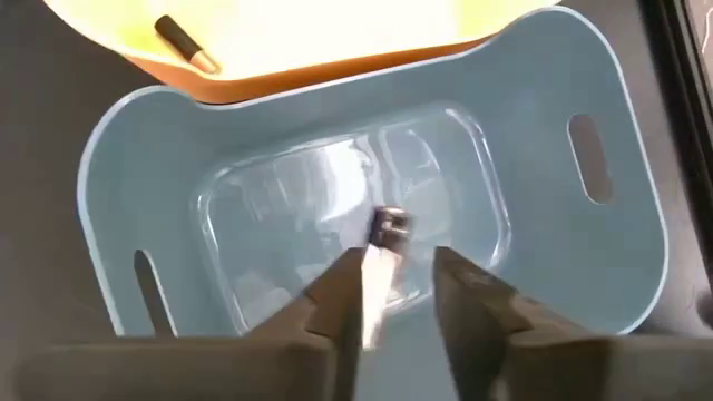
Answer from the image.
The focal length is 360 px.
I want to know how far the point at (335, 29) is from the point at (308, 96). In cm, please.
10 cm

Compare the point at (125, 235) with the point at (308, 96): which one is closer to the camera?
The point at (125, 235)

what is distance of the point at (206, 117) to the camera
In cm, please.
19 cm

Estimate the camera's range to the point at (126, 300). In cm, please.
14 cm

